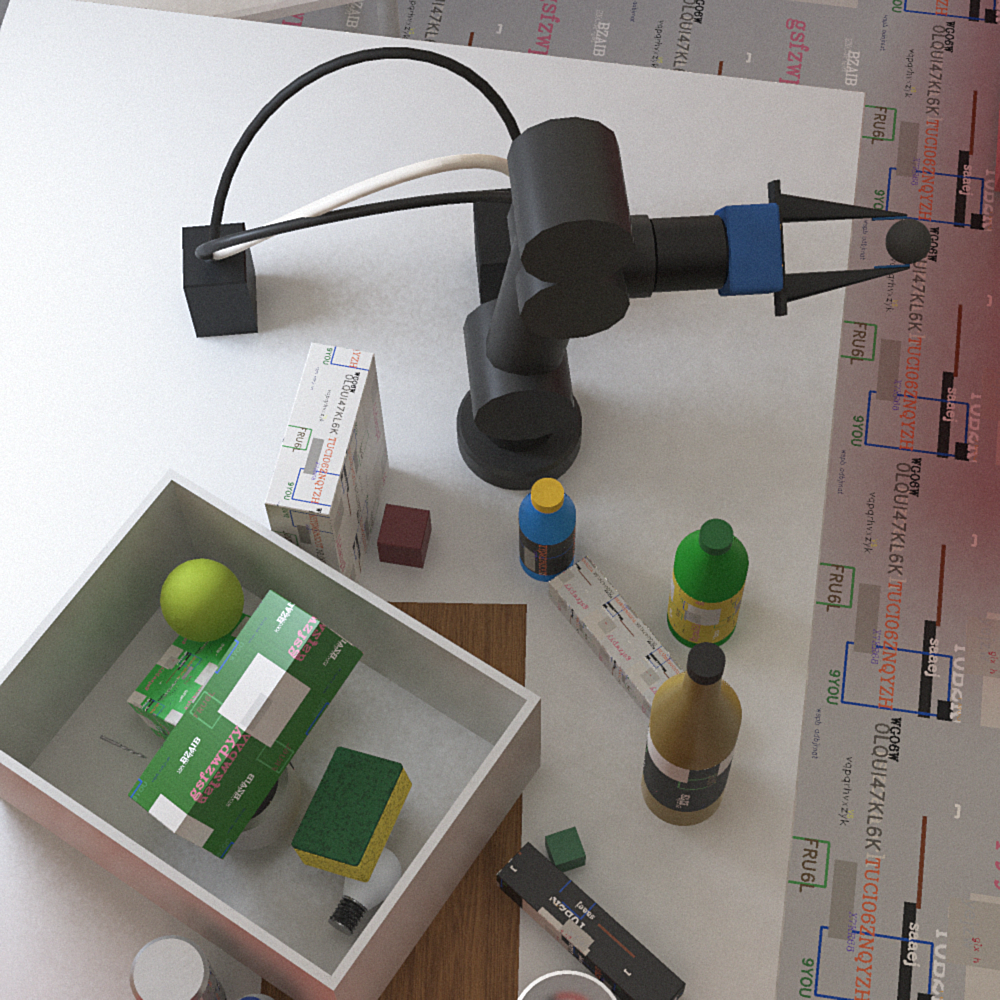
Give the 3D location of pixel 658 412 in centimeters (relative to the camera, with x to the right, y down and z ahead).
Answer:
(15.9, -8.8, 209.3)

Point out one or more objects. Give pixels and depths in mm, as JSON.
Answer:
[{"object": "box", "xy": [331, 460], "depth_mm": 1826}, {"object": "bottle", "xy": [546, 530], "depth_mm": 1919}]

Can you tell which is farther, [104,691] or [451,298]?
[451,298]

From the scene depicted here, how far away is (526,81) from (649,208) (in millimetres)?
213

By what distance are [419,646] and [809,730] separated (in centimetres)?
102.1

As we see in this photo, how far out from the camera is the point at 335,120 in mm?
2263

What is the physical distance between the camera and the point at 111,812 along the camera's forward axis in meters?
1.908

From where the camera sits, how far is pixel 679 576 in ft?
6.138

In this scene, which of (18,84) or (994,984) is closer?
(18,84)

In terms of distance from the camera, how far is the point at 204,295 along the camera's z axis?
207.0cm

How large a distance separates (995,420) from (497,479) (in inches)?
44.50

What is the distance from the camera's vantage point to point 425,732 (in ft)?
6.361

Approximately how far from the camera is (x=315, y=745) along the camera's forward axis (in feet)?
6.347

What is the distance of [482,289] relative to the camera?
6.846 ft

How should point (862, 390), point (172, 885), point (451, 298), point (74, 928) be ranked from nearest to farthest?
point (172, 885) → point (74, 928) → point (451, 298) → point (862, 390)

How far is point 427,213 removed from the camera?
2.206 meters

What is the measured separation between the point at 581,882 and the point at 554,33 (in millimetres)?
1739

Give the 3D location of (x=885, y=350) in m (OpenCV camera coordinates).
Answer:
(0.550, -0.213, 2.979)
